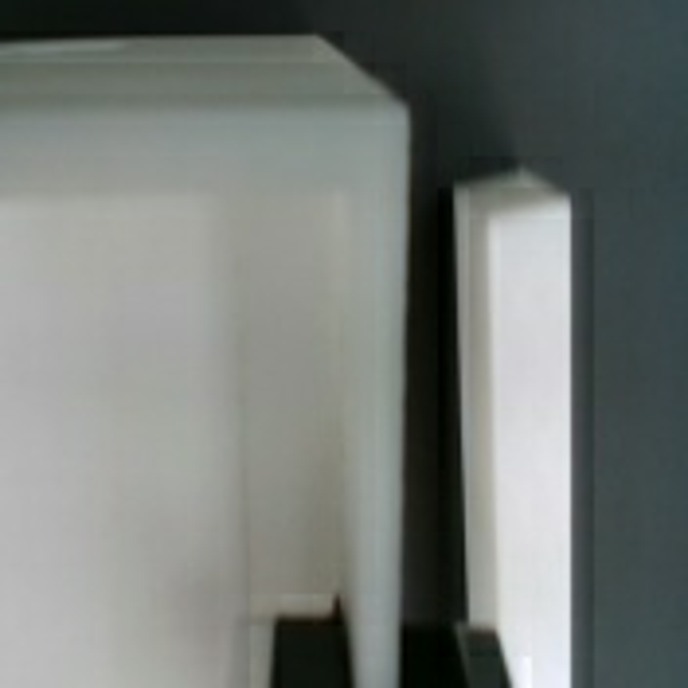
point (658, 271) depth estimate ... 19.1 cm
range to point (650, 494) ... 20.2 cm
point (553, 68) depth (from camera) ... 17.8 cm
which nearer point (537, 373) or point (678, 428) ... point (537, 373)
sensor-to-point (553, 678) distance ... 17.3 cm
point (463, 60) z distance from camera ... 17.5 cm
